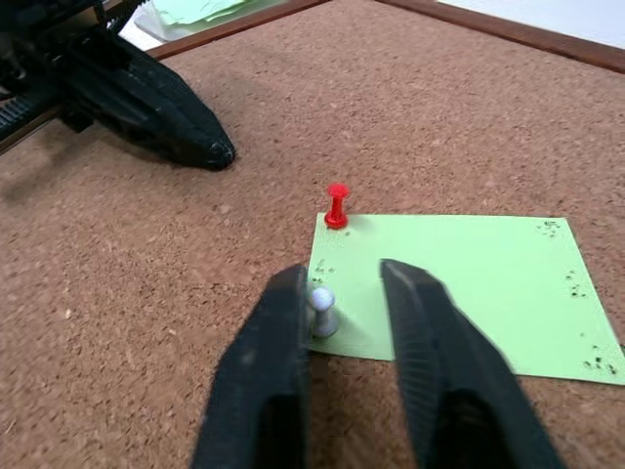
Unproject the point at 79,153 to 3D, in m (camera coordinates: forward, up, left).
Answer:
(0.174, 0.037, 0.104)

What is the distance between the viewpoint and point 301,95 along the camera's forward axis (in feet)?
0.614

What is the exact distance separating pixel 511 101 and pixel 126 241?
6.46 inches

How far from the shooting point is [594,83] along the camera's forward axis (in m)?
0.164

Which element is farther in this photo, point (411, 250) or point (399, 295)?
point (411, 250)

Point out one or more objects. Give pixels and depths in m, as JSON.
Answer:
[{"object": "green note", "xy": [460, 284], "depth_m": 0.104}, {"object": "pale pushpin", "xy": [322, 310], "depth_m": 0.085}]

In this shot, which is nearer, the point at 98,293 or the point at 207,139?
the point at 98,293

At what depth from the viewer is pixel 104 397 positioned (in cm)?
9.5

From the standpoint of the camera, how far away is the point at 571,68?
0.574 feet

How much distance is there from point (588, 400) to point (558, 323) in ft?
0.059

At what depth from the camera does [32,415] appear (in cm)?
9.4

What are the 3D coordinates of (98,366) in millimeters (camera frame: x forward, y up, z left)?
(100, -35, 55)

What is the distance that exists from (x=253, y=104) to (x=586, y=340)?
0.161 m

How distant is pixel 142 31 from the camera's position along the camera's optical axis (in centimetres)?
31.9

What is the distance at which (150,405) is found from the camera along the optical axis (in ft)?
0.302

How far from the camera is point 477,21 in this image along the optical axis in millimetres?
220

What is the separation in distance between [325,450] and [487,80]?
171mm

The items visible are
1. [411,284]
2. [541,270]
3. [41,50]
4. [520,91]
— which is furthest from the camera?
[520,91]
